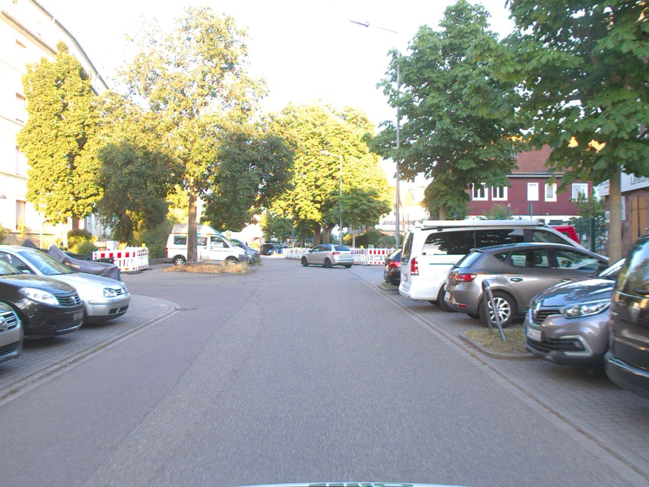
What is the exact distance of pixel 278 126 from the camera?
34735 mm

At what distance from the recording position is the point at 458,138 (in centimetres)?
2043

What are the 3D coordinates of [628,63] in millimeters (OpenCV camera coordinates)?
(4128, -2336, 8873)

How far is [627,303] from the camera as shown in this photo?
5.58 meters

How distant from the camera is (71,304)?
33.7 feet

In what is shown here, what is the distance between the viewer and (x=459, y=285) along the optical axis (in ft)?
39.5

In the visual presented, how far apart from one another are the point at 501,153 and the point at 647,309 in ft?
52.8

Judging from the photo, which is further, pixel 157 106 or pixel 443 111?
pixel 157 106

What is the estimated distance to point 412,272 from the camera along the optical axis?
47.2 ft

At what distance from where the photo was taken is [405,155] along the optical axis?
21222mm

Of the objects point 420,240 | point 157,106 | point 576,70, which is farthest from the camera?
point 157,106

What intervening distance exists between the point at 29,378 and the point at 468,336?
6.33 m

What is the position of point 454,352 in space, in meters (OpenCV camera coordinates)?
(1.87, 1.49, 9.37)

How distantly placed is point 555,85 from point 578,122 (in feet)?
4.95

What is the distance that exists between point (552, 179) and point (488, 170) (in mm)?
11216

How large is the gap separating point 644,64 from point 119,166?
998 inches

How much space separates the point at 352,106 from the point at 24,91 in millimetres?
41063

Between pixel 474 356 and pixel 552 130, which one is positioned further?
pixel 552 130

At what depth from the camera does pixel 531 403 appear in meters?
6.50

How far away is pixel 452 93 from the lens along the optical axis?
70.8 feet

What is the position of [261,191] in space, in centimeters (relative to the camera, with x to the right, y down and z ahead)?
(-364, -282, 3746)

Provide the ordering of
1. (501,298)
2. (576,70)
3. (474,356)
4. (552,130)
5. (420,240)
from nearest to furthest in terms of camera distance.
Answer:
(474,356) < (576,70) < (552,130) < (501,298) < (420,240)
